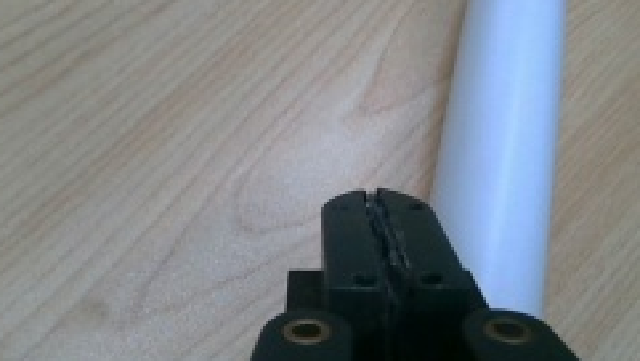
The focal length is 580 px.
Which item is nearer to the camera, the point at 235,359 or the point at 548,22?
the point at 235,359

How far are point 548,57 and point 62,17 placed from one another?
0.386 ft

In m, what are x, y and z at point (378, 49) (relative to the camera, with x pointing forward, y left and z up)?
(0.152, -0.015, 0.034)

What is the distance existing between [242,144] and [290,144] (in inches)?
0.44

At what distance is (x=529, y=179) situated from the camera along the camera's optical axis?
0.12m

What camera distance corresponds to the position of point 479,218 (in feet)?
0.34

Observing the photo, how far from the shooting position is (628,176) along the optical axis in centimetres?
14.7

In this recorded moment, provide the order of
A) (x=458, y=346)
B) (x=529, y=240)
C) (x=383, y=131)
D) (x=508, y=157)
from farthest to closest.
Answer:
1. (x=383, y=131)
2. (x=508, y=157)
3. (x=529, y=240)
4. (x=458, y=346)

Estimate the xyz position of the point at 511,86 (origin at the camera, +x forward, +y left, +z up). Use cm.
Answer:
(12.9, -4.2, 2.1)

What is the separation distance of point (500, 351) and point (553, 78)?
0.09m

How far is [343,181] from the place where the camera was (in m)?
0.14

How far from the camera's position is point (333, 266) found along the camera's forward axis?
8.1cm

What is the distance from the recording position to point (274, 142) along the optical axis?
0.14 meters

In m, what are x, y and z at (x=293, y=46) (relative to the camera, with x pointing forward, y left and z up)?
(0.149, 0.007, 0.034)

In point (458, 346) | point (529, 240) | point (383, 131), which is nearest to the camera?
point (458, 346)

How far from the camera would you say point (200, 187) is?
131 millimetres

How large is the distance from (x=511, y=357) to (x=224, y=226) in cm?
7.6

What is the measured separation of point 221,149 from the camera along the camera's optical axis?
0.14 meters

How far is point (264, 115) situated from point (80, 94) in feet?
0.14

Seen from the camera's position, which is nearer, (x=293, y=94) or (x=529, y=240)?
(x=529, y=240)

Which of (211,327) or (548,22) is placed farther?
(548,22)

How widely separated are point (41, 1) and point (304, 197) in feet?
0.27

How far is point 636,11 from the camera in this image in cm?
16.9
